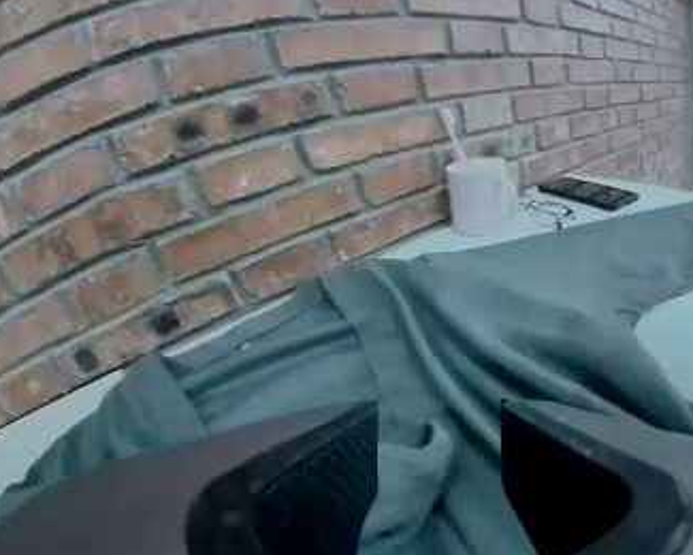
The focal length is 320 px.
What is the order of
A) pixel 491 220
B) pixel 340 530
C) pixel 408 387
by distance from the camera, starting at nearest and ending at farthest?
1. pixel 340 530
2. pixel 408 387
3. pixel 491 220

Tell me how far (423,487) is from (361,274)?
8.39 inches

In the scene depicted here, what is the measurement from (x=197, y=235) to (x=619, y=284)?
43.0cm

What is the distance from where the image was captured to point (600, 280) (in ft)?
0.79

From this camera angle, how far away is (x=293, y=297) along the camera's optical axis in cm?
38.5

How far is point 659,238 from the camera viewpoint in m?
0.25

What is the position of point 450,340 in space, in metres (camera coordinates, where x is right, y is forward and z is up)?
(0.072, 0.217, -0.046)

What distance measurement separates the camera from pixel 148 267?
34.1 centimetres

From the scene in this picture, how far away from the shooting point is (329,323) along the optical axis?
29.7cm

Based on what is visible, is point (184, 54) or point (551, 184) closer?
point (184, 54)

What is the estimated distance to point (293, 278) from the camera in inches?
15.88

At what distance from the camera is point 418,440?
0.18 metres

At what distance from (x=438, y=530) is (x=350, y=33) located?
0.46 metres

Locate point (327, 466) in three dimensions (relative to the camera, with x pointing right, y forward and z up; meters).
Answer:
(-0.006, 0.075, -0.046)

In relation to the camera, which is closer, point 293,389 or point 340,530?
point 340,530

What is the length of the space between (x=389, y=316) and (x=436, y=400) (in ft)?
0.30

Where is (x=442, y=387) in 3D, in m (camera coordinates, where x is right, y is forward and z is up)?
(0.058, 0.195, -0.072)

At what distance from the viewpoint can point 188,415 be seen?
254mm

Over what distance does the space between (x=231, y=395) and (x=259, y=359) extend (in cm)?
3.8

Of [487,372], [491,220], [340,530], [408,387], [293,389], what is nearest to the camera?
[340,530]

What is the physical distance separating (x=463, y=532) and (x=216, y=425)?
0.625 feet

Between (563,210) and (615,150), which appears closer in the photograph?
(563,210)

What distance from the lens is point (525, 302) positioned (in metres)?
0.22
